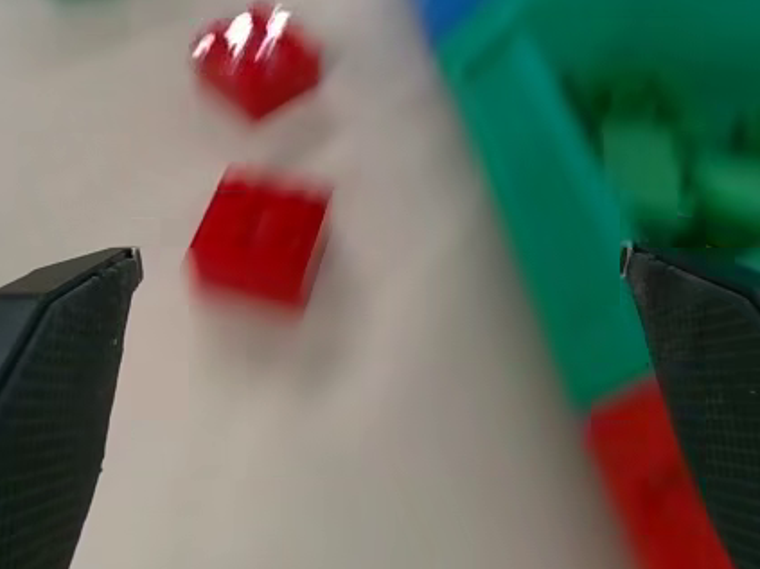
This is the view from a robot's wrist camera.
I'd like to know the width of the red block @ (256, 56). Reply in plain English.
About 36 millimetres across.
Looking at this photo, what's the depth of the red block @ (256, 56)? Reply in plain English.
It's roughly 237 millimetres from the lens.
